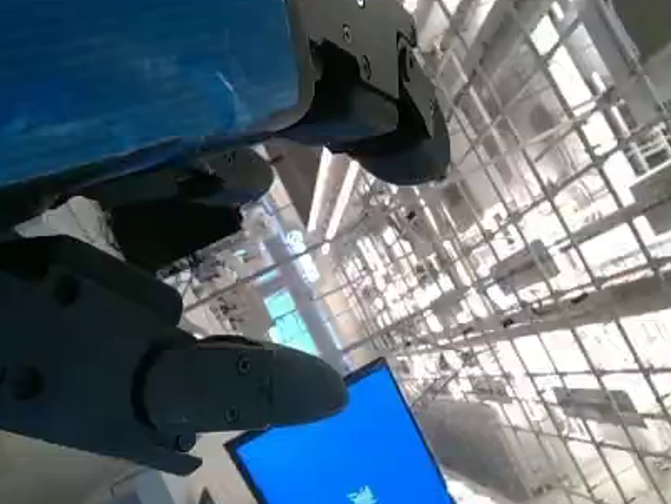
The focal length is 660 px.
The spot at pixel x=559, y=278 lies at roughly 483.6 cm from the camera.
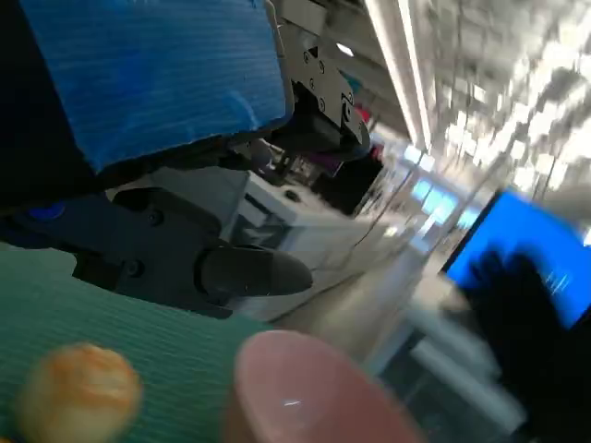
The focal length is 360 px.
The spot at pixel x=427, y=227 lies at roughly 440.0 cm from the camera.
